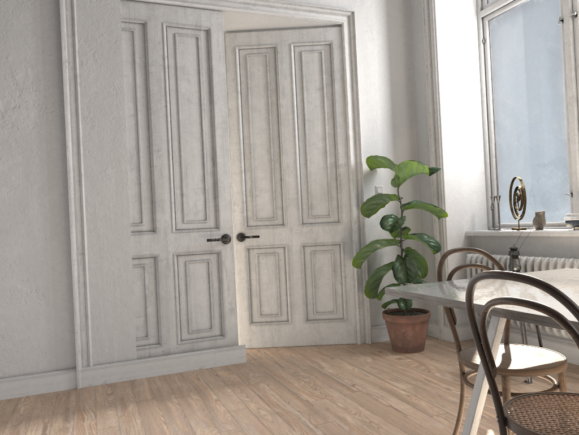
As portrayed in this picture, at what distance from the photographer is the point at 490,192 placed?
4486 mm

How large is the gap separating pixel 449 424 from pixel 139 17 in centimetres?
347

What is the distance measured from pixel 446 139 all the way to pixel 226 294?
7.54ft

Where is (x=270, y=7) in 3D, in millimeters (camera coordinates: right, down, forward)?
(-157, -1780, 4164)

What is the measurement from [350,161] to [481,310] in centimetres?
299

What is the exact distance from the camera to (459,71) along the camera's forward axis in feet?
14.6

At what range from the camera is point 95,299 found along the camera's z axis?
142 inches

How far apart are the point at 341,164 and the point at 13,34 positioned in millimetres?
2666

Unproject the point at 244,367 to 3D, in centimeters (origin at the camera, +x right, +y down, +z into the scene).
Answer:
(-34, 112, 384)

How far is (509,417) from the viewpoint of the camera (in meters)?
1.54

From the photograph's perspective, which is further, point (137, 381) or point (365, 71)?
point (365, 71)

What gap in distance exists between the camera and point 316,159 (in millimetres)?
4451

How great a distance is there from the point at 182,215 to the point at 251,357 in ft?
4.26

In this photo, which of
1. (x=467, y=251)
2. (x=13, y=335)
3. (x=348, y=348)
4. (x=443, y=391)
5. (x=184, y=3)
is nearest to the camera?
(x=467, y=251)

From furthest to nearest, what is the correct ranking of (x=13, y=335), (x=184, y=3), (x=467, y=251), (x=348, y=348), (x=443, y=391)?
(x=348, y=348) > (x=184, y=3) > (x=13, y=335) > (x=443, y=391) > (x=467, y=251)

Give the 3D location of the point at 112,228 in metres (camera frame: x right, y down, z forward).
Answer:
(-1.30, 0.05, 3.67)

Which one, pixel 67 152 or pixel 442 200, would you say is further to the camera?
pixel 442 200

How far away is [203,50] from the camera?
399 cm

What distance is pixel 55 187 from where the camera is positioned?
3533mm

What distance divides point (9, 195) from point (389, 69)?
329cm

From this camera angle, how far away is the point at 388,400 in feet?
9.81

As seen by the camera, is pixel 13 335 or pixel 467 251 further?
pixel 13 335

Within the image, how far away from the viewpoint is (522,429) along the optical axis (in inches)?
57.5
